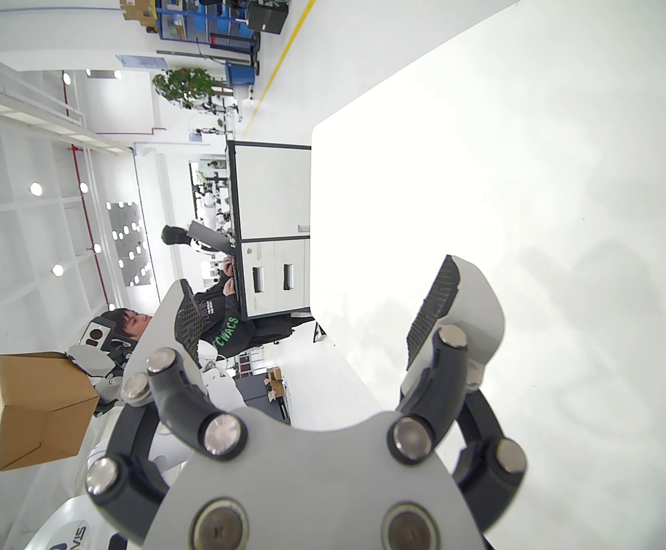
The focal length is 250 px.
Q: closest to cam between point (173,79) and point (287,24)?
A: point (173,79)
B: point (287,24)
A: B
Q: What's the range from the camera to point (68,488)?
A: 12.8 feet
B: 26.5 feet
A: A
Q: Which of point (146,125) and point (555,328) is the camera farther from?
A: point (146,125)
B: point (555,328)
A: A
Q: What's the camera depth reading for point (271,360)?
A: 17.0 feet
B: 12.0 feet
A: A
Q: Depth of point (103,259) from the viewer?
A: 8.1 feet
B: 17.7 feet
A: B
